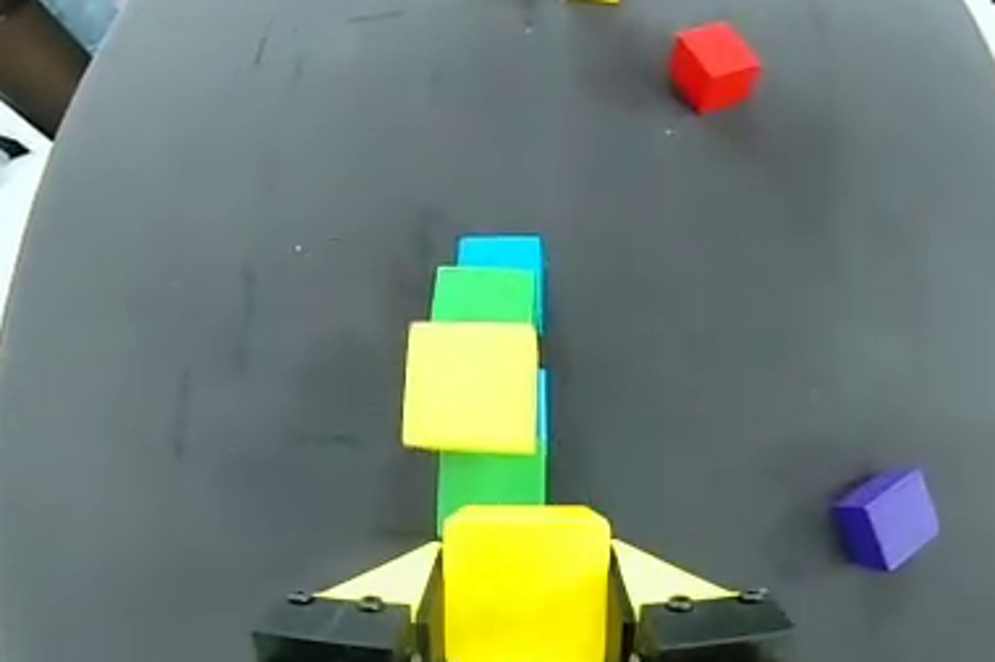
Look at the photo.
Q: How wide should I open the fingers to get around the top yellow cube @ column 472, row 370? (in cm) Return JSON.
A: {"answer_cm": 3.1}
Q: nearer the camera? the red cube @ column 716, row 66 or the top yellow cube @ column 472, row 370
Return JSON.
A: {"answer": "top yellow cube"}
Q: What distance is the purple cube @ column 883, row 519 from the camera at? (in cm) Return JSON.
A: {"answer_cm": 16.8}
